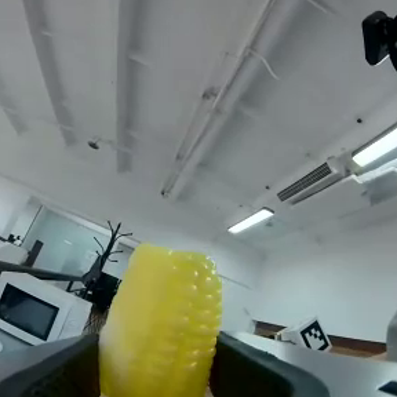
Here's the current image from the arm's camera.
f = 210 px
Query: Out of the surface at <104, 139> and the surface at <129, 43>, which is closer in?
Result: surface at <129, 43>
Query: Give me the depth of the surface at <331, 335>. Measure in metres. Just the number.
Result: 2.7
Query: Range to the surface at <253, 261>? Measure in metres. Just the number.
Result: 5.1
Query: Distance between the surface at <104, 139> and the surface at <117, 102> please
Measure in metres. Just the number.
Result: 0.6
